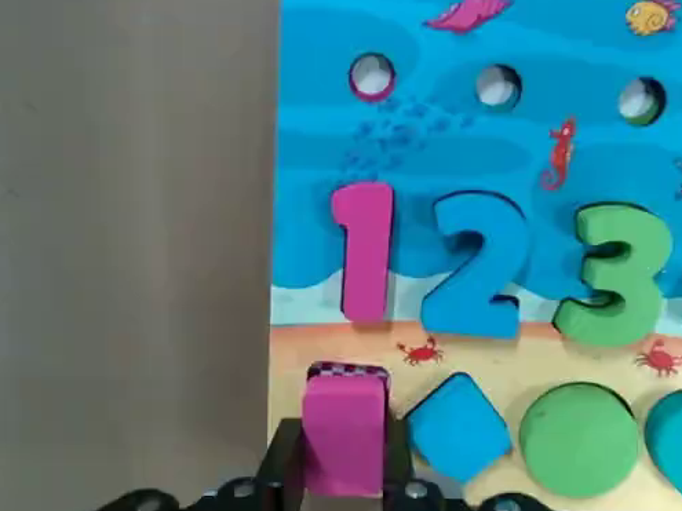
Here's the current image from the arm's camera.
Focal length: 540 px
Query: distance from camera to the board at pixel (510, 200)?
Result: 13.6cm
Query: The surface at (285, 29) — depth?
Result: 13.3cm
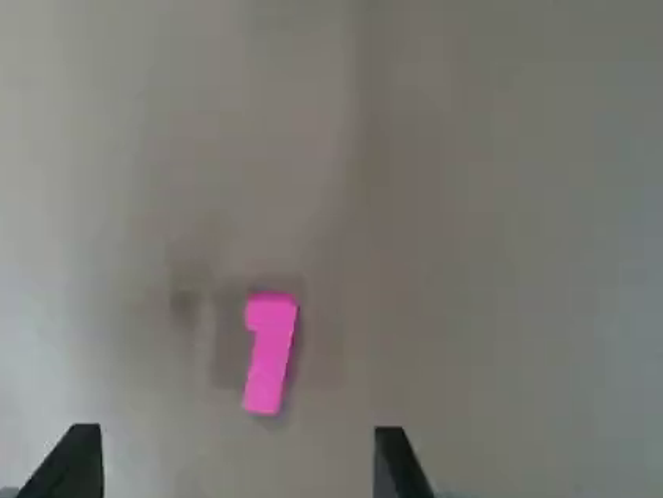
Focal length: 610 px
Query: distance from camera to the surface at (106, 418)?
Result: 19.9cm
Query: The surface at (121, 143) — depth?
Result: 18.6cm
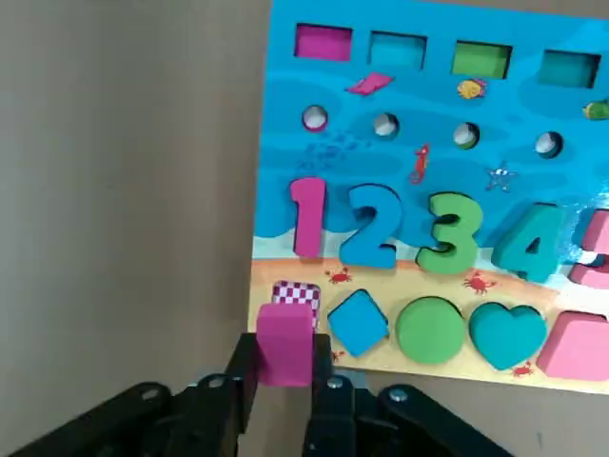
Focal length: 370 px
Query: distance from camera to the blue diamond at pixel (357, 321)?
Result: 17.7cm
Query: The surface at (28, 37) — depth?
Result: 16.6cm
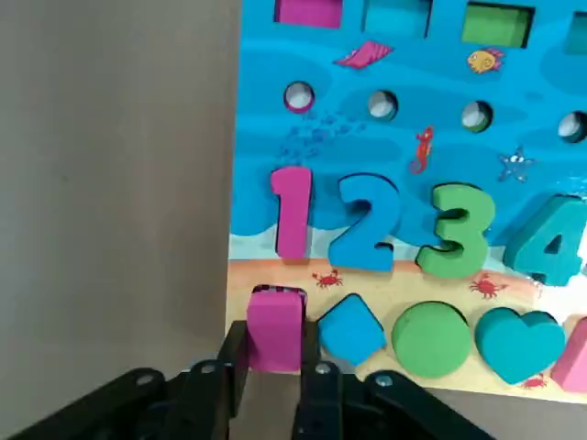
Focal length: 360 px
Query: distance from camera to the small pink rectangular block at pixel (273, 319)?
Result: 14.2cm
Query: The blue diamond at pixel (348, 331) — depth?
Result: 15.0cm
